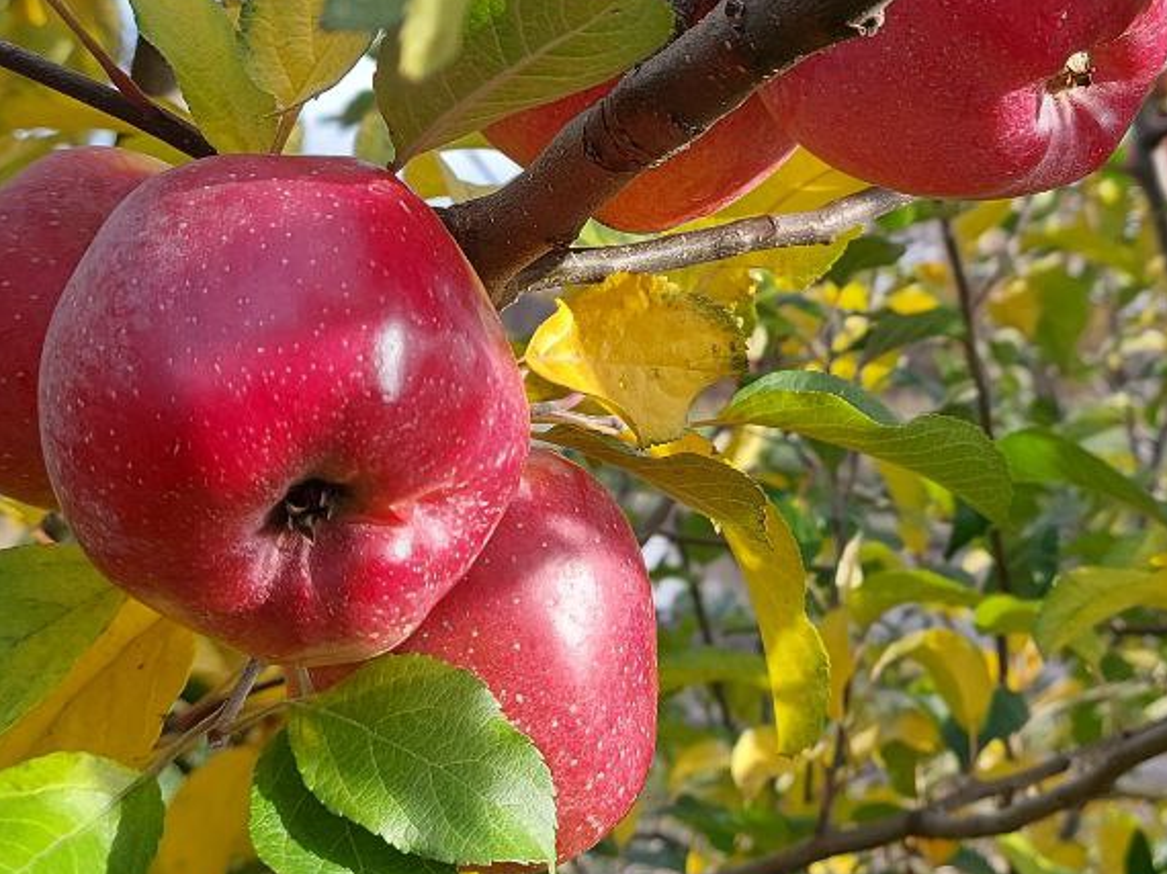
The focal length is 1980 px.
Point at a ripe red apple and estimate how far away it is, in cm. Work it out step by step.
Location: (283, 408)
Edges: (189, 166), (377, 653)
Span in the image = √((377 - 189)² + (653 - 166)²) = 522 px
True span ≈ 8.1 cm
Depth = focal length × true span / span in the image = 1980 × 8.1 / 522 = 30.7 cm
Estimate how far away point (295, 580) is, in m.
0.310
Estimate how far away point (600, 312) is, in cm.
38.0
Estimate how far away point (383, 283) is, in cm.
30.9
